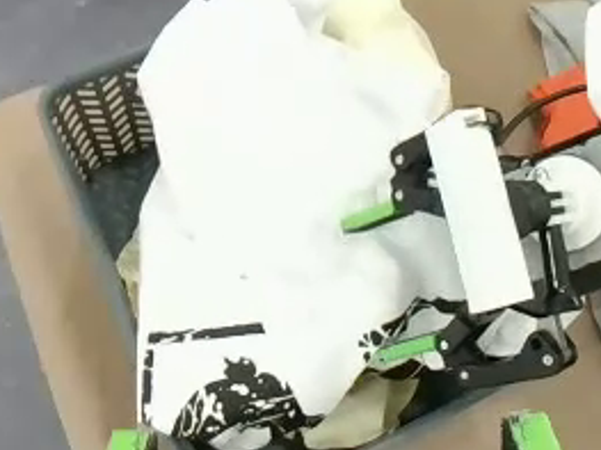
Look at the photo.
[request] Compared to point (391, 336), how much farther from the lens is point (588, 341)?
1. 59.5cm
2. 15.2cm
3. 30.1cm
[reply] 2
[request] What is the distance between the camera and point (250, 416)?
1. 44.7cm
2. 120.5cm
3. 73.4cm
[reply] 1
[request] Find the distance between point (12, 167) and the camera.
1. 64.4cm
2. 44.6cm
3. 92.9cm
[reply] 1
